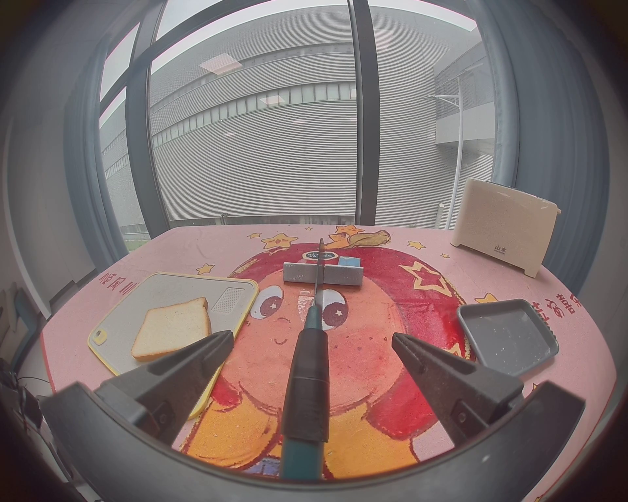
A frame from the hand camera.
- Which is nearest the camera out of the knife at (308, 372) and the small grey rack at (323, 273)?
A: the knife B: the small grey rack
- A
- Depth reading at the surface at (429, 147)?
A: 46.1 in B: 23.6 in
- B
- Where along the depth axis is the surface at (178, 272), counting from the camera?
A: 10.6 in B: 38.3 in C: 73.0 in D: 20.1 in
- A
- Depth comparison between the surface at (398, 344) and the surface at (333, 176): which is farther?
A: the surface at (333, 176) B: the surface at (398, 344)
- A
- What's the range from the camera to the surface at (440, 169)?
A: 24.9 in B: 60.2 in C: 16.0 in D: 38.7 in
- A
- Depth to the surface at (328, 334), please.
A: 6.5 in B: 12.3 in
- A
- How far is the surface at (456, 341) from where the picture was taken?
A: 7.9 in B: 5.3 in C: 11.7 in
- B
